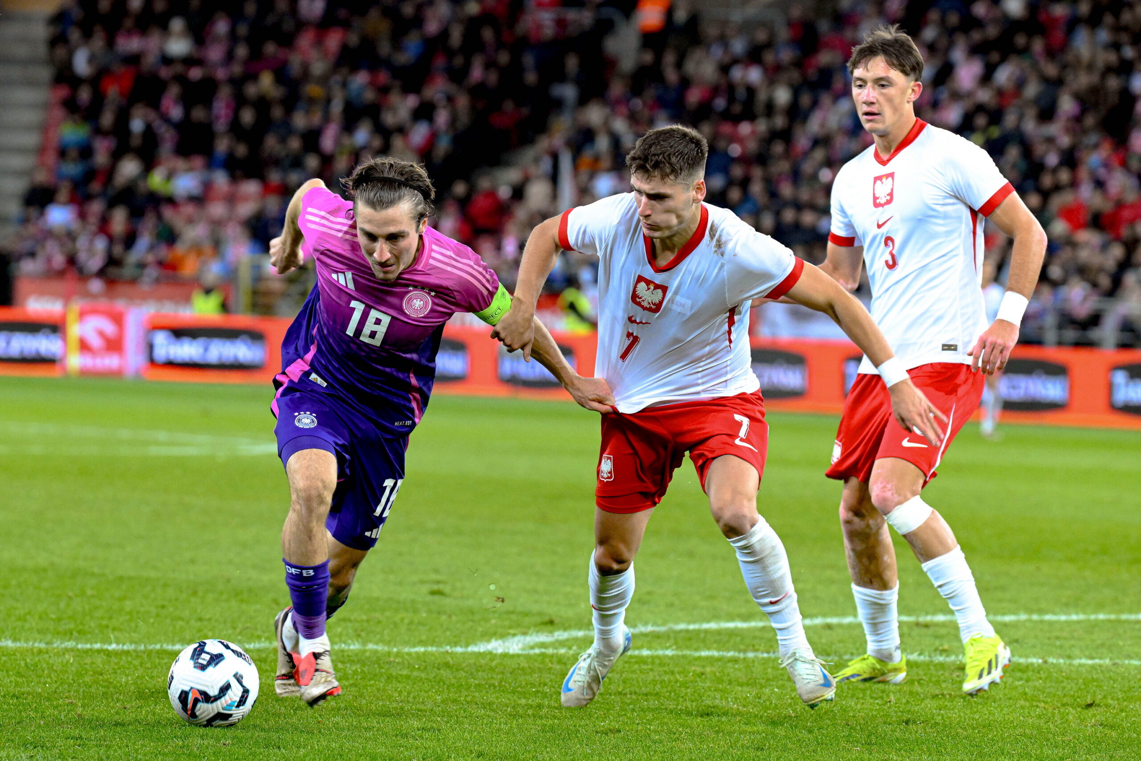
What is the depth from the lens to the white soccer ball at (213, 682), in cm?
964.8
